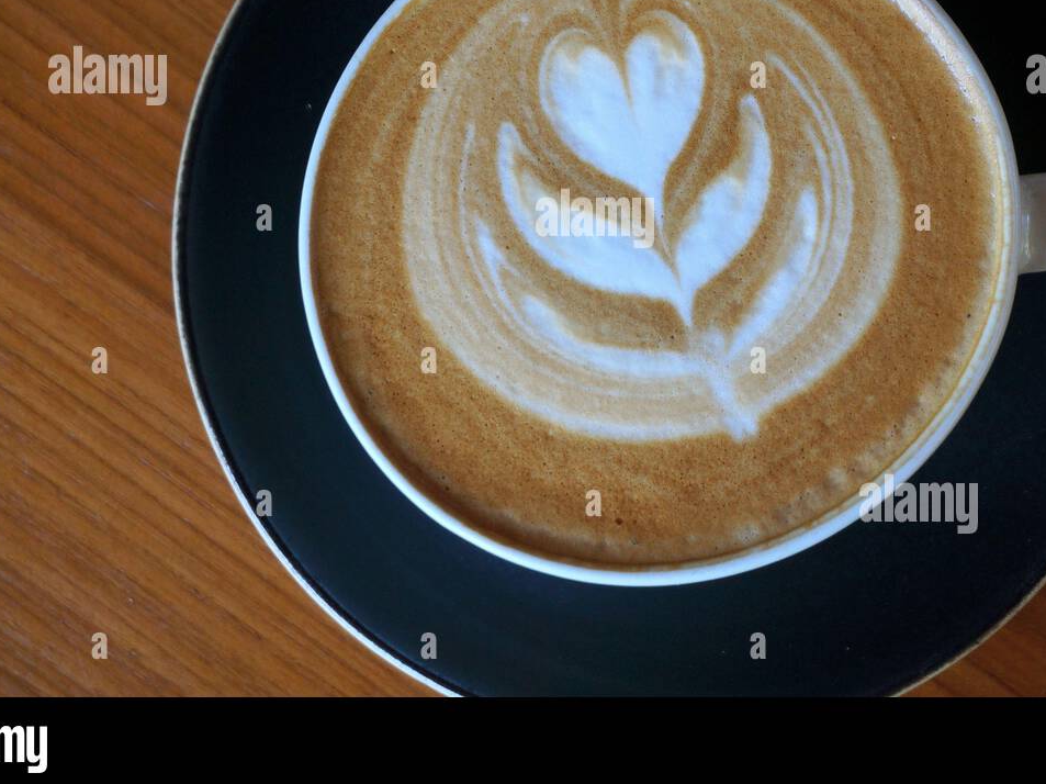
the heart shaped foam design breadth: 2.3 cm
